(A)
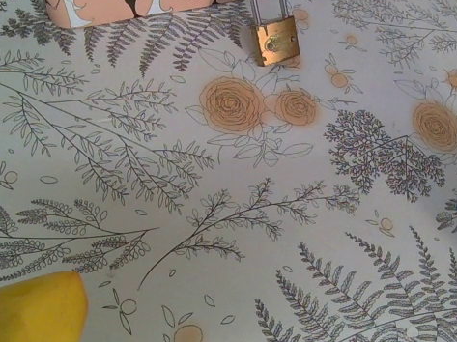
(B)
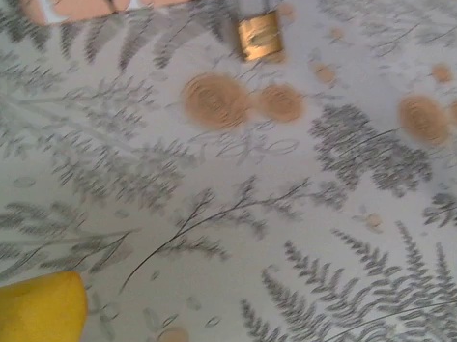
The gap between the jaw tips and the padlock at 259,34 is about 17.6 centimeters.
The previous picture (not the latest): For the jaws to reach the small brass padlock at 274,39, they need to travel 0.4 centimeters right, 3.1 centimeters up and 17.5 centimeters forward.
